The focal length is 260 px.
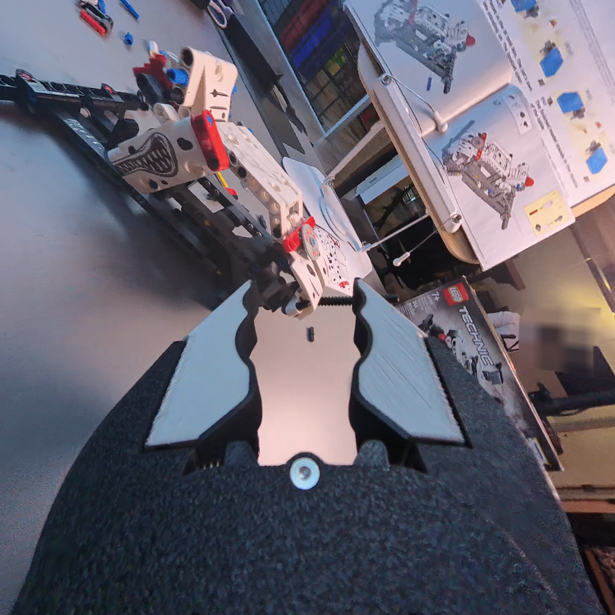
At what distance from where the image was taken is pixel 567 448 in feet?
10.877

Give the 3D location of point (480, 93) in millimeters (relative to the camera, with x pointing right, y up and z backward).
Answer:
(212, 263, -316)

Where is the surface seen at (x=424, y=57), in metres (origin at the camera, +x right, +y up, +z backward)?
(0.143, 0.306, -0.316)

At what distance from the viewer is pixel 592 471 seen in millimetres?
3262

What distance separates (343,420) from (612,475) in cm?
511.8

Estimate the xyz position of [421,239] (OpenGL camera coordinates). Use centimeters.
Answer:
(98.3, 58.8, -222.8)

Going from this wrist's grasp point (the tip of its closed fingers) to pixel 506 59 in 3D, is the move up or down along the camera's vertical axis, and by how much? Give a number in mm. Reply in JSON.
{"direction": "up", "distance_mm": 282}

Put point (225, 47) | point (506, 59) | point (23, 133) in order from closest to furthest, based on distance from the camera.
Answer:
point (23, 133)
point (506, 59)
point (225, 47)

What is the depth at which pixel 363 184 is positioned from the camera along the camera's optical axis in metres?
3.699

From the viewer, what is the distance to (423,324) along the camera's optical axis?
0.418 m

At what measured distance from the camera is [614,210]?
9.219 feet

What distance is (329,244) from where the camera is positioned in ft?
1.276

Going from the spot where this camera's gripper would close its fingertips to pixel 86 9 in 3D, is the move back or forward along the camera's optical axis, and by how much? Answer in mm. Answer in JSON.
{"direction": "forward", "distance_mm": 51}

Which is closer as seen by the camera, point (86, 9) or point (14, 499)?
point (14, 499)

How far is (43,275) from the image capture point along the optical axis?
121 millimetres

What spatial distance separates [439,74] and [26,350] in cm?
46.2

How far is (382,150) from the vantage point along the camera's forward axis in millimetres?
2275

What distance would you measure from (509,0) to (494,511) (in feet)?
1.723

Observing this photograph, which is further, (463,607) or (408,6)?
(408,6)

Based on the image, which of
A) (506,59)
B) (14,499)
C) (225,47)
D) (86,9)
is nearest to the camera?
(14,499)

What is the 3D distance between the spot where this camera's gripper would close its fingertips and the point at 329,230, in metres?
0.292

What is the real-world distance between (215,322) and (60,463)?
8.4 centimetres

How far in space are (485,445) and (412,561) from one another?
0.108 ft

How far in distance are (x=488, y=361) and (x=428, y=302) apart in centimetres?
11.9

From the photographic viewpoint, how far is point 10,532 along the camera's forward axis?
0.286 feet

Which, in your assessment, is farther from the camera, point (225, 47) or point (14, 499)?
point (225, 47)

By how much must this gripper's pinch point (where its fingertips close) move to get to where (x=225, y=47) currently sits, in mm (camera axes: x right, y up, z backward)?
(-127, 389, -248)
